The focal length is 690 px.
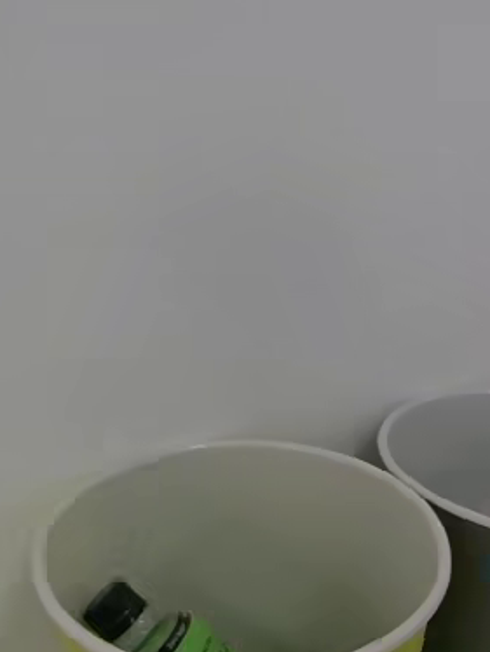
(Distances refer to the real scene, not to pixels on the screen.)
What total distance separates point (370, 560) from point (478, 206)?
0.853ft

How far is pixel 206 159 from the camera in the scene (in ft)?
1.325

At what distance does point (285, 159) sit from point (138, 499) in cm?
22.7

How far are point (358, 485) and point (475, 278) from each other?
0.192 m

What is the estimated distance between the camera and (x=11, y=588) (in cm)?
40.4

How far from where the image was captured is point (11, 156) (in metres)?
0.359

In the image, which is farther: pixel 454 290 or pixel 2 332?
pixel 454 290

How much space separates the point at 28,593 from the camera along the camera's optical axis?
1.343 feet

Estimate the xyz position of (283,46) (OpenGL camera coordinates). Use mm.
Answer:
(22, 163, -408)

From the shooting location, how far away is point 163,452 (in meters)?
0.427

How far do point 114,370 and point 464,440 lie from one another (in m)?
0.278

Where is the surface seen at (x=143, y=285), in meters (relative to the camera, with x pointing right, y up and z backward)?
(-0.059, 0.023, -0.400)

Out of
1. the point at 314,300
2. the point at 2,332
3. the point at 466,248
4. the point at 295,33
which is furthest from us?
the point at 466,248

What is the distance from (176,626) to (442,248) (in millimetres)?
308

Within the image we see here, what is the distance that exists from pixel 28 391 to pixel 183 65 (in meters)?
0.201

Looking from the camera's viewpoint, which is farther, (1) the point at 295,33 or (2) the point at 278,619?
(2) the point at 278,619

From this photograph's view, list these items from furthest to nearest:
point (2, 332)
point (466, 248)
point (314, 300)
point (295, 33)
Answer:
point (466, 248)
point (314, 300)
point (295, 33)
point (2, 332)

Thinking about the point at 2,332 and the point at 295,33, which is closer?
the point at 2,332

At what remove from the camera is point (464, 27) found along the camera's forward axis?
45.5 centimetres

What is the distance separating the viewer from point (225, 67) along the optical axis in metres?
0.397

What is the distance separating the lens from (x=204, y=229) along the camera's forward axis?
16.20 inches

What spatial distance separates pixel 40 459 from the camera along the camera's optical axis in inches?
15.47

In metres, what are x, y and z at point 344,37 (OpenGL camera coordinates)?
(0.060, 0.174, -0.423)
